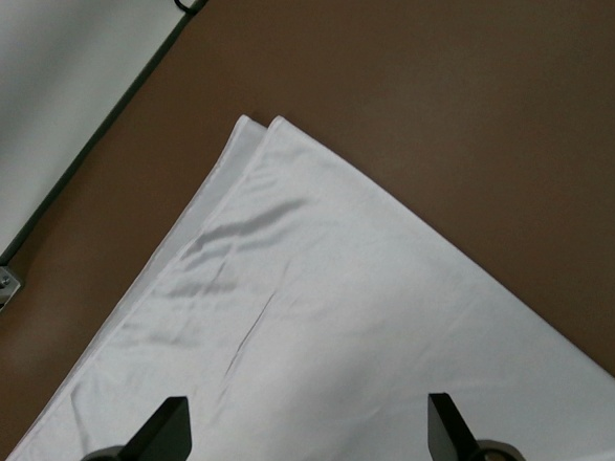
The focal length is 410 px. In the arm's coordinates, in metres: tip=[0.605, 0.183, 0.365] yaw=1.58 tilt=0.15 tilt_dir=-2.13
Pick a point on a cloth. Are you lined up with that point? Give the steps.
Cloth: at (299, 304)
Spot straight below the gripper: (362, 288)
Error right in the picture ≈ -0.084 m
Error up in the picture ≈ -0.020 m
Picture right, in the arm's axes = (cos(yaw), sin(yaw)) = (cos(1.58), sin(1.58)) = (-0.009, 1.000)
Picture up, in the arm's axes = (-sin(yaw), cos(yaw)) = (-1.000, -0.009)
Move = error right * picture right + error up * picture up = -0.084 * (-0.009, 1.000) + (-0.020) * (-1.000, -0.009) = (0.021, -0.084) m
Target = tip + move = (0.605, 0.183) + (0.021, -0.084) = (0.626, 0.099) m
Length of the move = sqrt(0.021^2 + (-0.084)^2) = 0.087 m
Lined up (within 0.02 m)? 0.087 >= 0.02, so no
